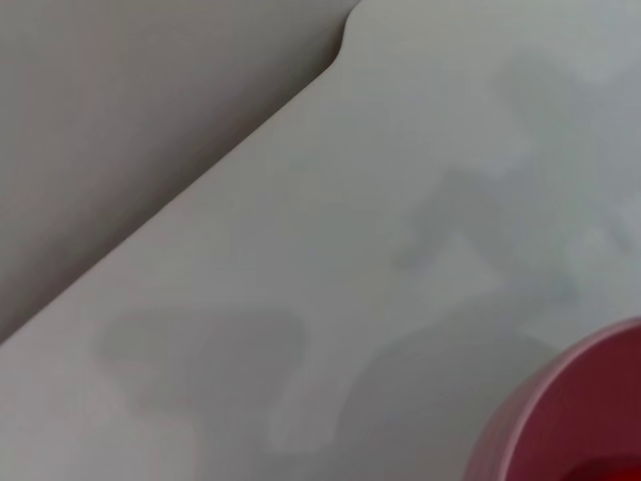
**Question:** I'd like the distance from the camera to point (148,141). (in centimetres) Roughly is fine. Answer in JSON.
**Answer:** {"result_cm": 35}

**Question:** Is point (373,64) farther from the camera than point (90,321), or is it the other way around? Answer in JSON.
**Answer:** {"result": "point (373,64)"}

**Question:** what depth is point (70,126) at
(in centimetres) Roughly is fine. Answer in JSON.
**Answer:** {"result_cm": 30}

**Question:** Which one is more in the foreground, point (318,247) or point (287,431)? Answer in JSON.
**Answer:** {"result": "point (287,431)"}

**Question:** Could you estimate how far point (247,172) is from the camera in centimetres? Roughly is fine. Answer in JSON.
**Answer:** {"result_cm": 37}

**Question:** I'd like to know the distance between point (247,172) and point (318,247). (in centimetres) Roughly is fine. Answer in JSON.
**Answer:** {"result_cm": 7}

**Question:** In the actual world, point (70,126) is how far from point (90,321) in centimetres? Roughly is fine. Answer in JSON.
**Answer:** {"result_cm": 10}

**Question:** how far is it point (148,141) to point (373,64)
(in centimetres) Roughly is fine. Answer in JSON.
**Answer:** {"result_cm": 16}

